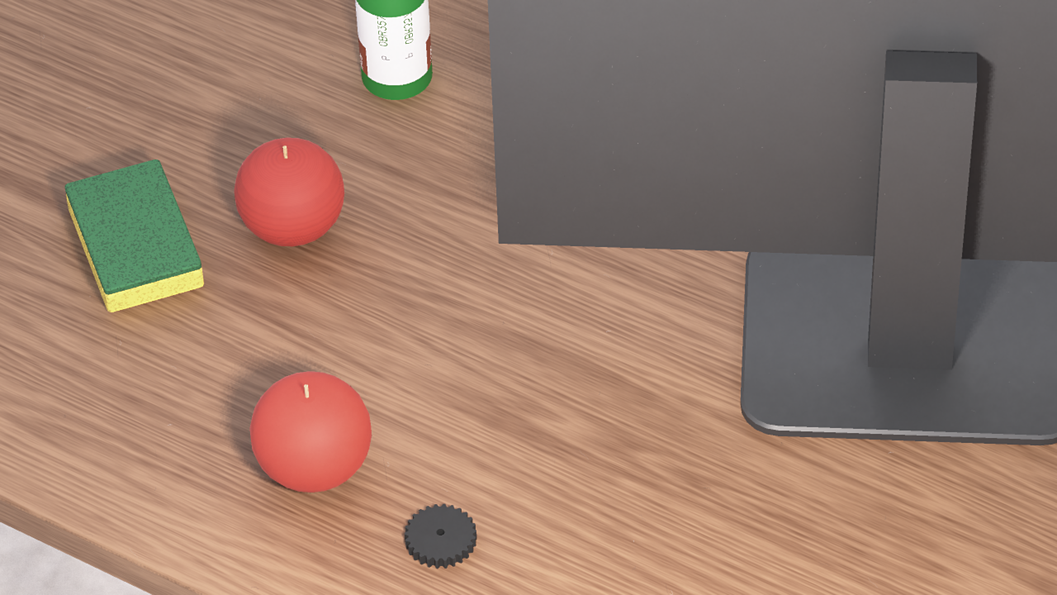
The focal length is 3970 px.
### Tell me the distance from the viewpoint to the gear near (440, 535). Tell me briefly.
2.52 m, roughly.

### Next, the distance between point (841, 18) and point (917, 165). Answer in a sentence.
It's about 0.11 m.

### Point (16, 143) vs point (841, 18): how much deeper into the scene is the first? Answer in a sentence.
Point (16, 143) is farther by 0.37 m.

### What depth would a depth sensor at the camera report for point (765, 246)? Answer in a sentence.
It's roughly 2.56 m from the lens.

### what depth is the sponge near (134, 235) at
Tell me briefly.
Approximately 2.67 m.

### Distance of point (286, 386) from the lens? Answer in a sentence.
I'd estimate 2.53 m.

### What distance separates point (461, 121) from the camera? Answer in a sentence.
I'd say 2.77 m.

